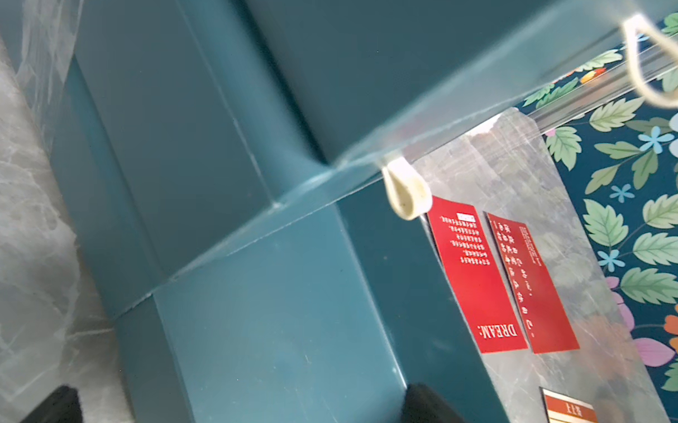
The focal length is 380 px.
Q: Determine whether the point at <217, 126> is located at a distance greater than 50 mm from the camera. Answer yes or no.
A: yes
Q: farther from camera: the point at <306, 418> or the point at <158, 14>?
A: the point at <306, 418>
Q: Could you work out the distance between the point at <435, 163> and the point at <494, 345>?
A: 181 mm
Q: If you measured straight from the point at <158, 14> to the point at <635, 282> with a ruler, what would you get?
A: 820 mm
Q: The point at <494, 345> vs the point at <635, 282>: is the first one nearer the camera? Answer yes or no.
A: yes
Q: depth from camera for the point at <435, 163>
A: 455 mm
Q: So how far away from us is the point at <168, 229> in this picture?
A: 101 mm
